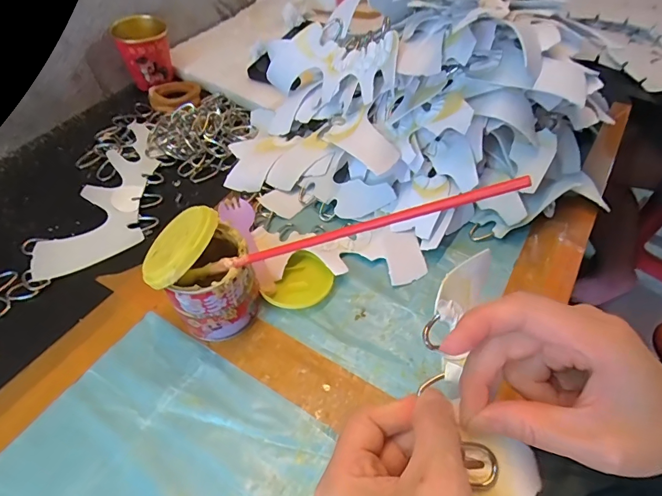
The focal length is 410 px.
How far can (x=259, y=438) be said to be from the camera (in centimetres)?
28.2

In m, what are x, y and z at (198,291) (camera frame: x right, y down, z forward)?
(-0.089, 0.029, 0.277)

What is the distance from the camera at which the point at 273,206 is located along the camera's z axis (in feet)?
1.346

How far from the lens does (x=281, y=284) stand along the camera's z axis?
354 mm

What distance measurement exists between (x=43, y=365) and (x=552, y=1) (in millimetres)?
510

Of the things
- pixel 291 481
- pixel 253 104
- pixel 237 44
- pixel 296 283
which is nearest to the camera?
pixel 291 481

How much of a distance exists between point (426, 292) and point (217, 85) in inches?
15.31

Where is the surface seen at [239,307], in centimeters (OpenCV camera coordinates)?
(-6.9, 4.5, 30.9)

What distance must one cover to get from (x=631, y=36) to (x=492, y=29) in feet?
1.404

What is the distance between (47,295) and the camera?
35.8cm

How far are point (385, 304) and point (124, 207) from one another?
275 millimetres

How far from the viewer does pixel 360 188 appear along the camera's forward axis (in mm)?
397

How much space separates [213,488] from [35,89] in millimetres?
490

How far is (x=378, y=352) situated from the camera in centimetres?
32.0

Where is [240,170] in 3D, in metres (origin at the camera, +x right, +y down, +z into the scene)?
(-0.093, -0.081, 0.428)

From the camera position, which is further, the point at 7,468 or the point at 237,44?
the point at 237,44

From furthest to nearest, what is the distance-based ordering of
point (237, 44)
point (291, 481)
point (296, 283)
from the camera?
point (237, 44) → point (296, 283) → point (291, 481)

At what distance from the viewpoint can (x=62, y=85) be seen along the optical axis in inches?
19.89

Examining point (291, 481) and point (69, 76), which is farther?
point (69, 76)

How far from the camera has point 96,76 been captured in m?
0.530

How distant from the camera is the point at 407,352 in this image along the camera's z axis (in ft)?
1.048

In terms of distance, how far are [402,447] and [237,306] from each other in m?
0.152

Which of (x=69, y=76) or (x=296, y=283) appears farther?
(x=69, y=76)
